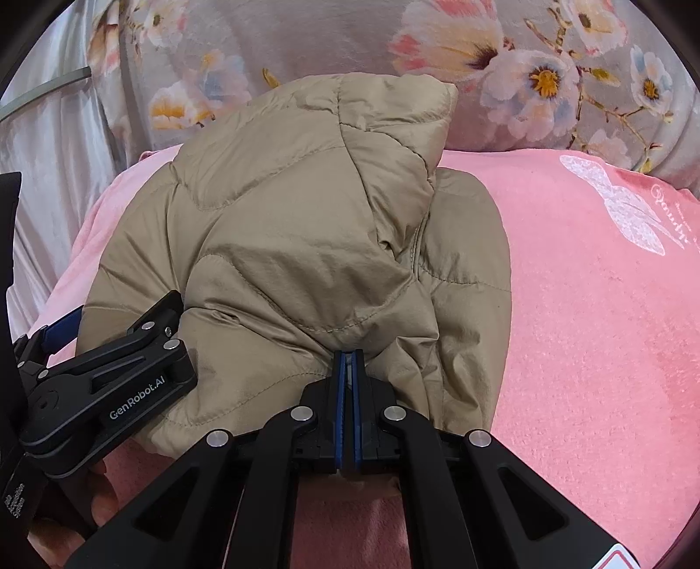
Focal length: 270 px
How far away from the viewer does the point at <293, 78> sit in millimeters? Answer in JSON.
=> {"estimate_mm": 355}
How much distance separates the camera from the point at <460, 134> in millimeters? Answer in JSON.
=> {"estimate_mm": 393}
Estimate the camera's range to the point at <431, 412>. Measure in millimeters. Answer in JSON.
=> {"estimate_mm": 94}
the point at <451, 159> further from lens than the point at <294, 458>
Answer in JSON.
=> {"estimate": true}
Estimate the camera's range to the point at <334, 139>. Measure in millimeters. Answer in JSON.
=> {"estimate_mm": 124}
